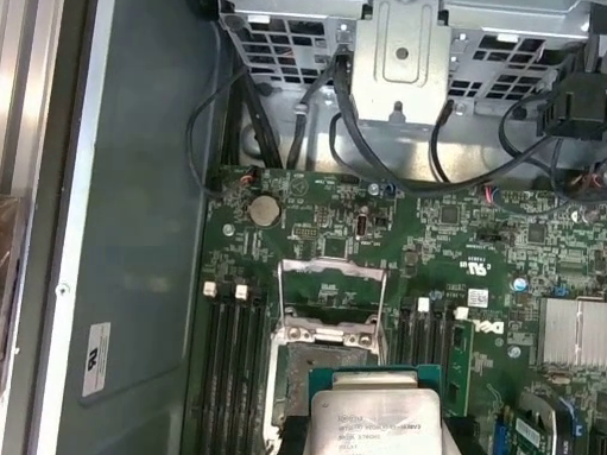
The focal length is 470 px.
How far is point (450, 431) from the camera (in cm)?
14.1
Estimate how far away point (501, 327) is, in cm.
30.7
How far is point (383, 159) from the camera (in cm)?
33.1
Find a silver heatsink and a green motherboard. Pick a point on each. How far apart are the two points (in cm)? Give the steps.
Silver heatsink: pixel (575, 337), depth ≈ 29.5 cm
Green motherboard: pixel (484, 284), depth ≈ 31.0 cm
Difference across the image ≈ 6.3 cm
Depth difference = 31.0 - 29.5 = 1.5 cm
Straight-line distance = sqrt(difference across the image^2 + depth difference^2) = sqrt(6.3^2 + 1.5^2) = 6.5 cm
